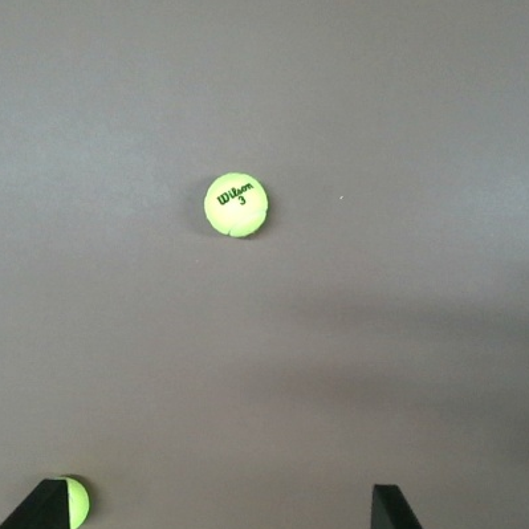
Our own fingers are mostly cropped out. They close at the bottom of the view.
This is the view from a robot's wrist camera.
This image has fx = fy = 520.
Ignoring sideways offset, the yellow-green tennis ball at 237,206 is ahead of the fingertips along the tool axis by 39.1 centimeters.
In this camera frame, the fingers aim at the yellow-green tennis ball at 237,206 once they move up.
